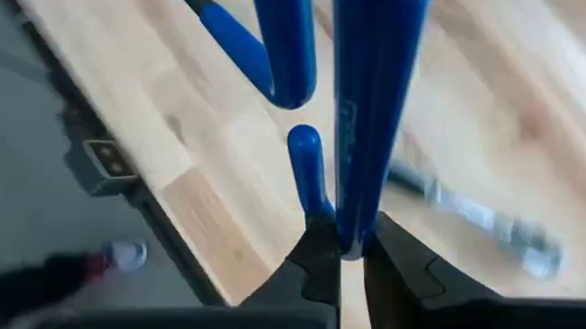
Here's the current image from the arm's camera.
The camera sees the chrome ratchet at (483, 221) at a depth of 335 mm.
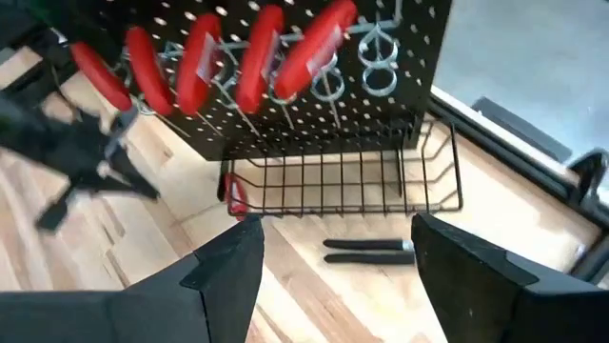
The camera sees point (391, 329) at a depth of 361 mm.
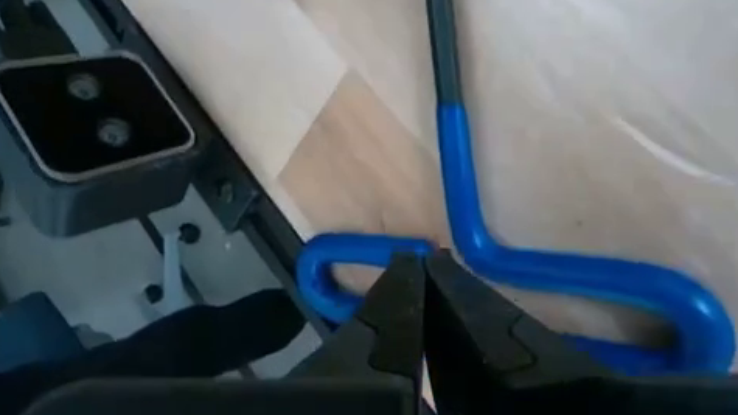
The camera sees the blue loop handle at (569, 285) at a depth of 102 mm.
